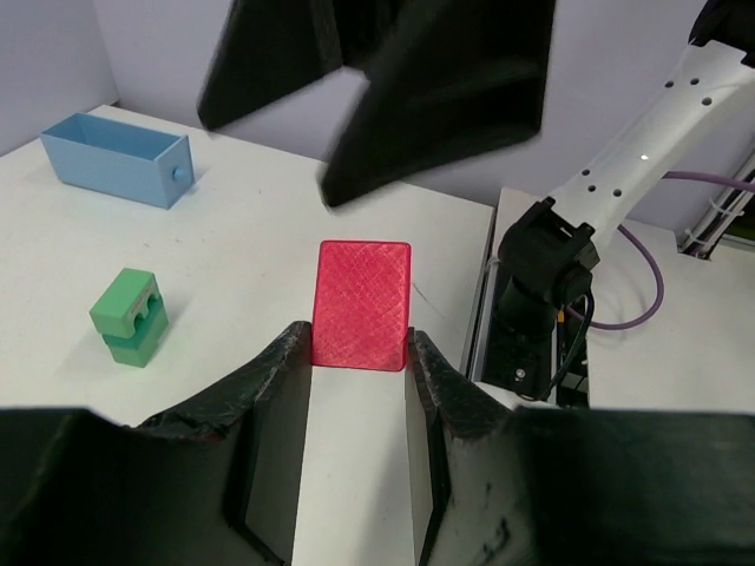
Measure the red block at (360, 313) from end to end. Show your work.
Physical span ≈ 4.0 cm
Endpoints: (357, 368), (365, 242)
Span in the image = sqrt((365 - 357)^2 + (368 - 242)^2) = 126 px
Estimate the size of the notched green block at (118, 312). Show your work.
Physical span ≈ 6.7 cm
Endpoints: (102, 334), (150, 272)
Span in the image = sqrt((150 - 102)^2 + (334 - 272)^2) = 78 px
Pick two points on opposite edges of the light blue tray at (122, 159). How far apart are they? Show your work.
Physical span ≈ 10.1 cm
Endpoints: (109, 194), (125, 124)
Span in the image = sqrt((125 - 109)^2 + (194 - 124)^2) = 72 px
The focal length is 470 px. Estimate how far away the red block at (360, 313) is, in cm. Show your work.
Depth = focal length * physical span / span in the image = 470 * 4.0 / 126 = 14.9 cm
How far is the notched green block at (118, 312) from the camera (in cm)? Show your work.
Depth = focal length * physical span / span in the image = 470 * 6.7 / 78 = 40.4 cm
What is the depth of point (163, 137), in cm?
62.5
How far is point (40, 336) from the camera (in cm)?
45.2
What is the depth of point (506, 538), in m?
0.046
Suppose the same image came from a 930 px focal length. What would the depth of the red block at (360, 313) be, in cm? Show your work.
Depth = focal length * physical span / span in the image = 930 * 4.0 / 126 = 29.5 cm
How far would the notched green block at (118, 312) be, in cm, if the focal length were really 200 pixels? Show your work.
Depth = focal length * physical span / span in the image = 200 * 6.7 / 78 = 17.2 cm
